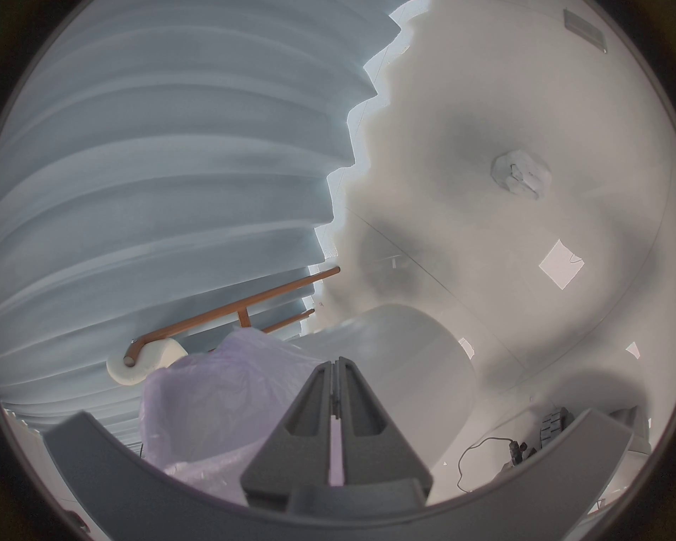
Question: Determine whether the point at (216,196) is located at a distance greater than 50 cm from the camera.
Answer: Nope.

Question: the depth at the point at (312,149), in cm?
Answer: It's 39.2 cm away.

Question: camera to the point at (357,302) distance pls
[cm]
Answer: Maybe 66.4 cm.

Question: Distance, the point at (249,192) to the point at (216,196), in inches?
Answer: It's about 3.3 in.

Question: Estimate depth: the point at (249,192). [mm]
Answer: 419 mm or so.

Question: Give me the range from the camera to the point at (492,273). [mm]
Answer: About 315 mm.

